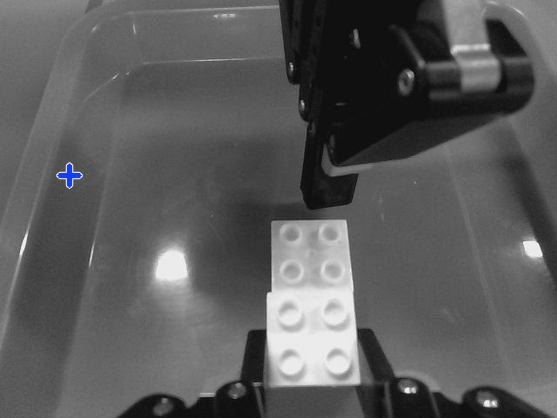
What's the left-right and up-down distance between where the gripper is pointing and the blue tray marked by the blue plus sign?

0.11 metres left, 0.07 metres up

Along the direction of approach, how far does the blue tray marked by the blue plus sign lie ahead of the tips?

0.03 metres

